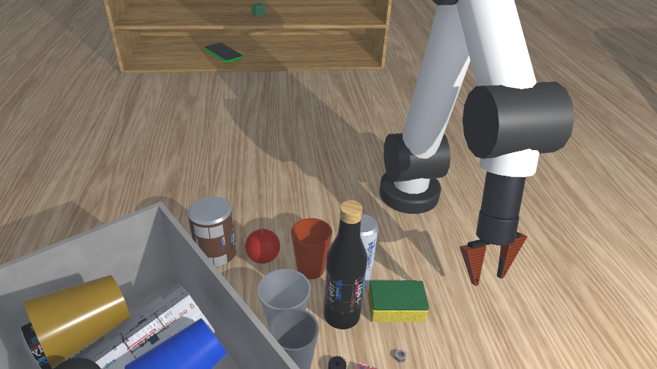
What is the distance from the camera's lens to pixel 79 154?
1.128m

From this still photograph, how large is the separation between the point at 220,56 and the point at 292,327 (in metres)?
1.096

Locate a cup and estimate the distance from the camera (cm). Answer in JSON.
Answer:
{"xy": [283, 292], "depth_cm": 78.6}

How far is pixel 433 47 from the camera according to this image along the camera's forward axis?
0.773 metres

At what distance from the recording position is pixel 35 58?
1.537 meters

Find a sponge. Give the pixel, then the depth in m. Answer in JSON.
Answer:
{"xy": [397, 301], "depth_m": 0.776}

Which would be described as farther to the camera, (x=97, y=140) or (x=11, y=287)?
(x=97, y=140)

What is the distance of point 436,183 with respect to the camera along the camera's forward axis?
1035 mm

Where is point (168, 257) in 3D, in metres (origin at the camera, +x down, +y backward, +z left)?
(0.121, -0.802, 0.266)

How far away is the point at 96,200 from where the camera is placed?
100.0 cm

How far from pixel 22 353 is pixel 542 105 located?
0.808 meters

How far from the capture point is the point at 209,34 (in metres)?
1.719

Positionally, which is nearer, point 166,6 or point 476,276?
point 476,276

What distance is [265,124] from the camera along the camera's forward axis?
1271 mm

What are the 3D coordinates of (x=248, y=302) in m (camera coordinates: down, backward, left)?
(0.198, -0.809, 0.134)

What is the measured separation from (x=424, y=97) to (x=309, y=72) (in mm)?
758

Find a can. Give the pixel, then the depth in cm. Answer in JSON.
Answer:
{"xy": [213, 228], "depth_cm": 80.9}

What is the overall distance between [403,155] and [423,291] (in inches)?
10.71

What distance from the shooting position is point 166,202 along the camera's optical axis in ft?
3.297
